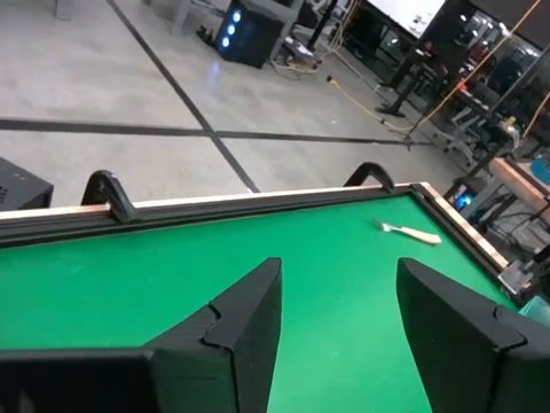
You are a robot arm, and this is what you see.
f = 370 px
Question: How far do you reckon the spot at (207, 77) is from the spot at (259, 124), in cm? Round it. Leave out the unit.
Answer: 57

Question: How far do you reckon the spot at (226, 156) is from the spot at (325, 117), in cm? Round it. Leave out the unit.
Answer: 154

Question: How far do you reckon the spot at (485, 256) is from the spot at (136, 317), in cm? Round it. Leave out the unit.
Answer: 78

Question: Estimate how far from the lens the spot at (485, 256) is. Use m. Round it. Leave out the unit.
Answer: 0.83

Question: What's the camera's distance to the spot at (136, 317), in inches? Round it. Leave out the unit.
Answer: 14

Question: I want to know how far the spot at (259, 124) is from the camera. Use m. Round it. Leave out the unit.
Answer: 2.71

